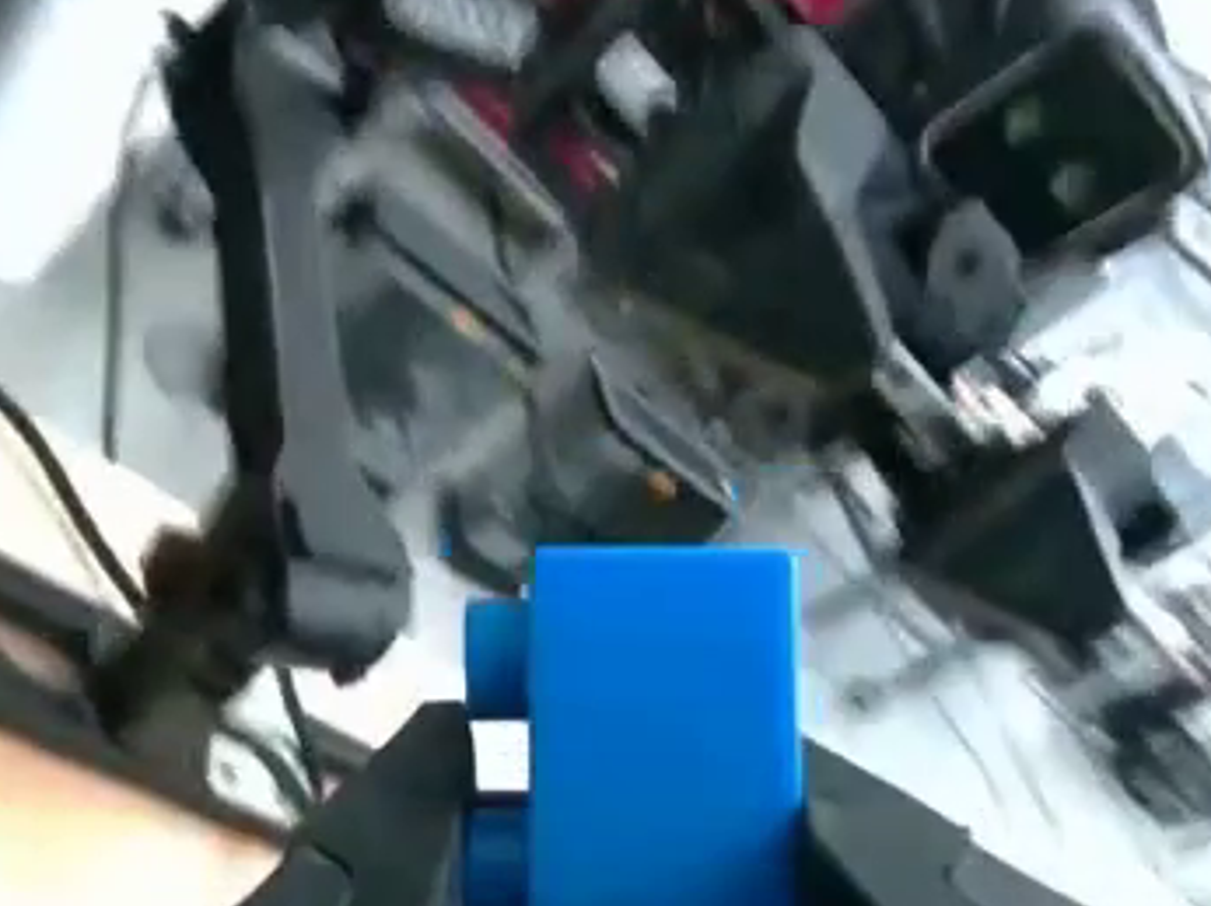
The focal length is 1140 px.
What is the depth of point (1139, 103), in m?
0.246
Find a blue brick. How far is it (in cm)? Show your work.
Location: (663, 816)
Endpoints: (531, 862), (793, 857)
Size in the image = √((793 - 531)² + (862 - 857)²) = 262 px
True size ≈ 1.8 cm
Depth = focal length × true size / size in the image = 1140 × 1.8 / 262 = 7.8 cm
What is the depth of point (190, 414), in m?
2.135
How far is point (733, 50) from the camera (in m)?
0.226
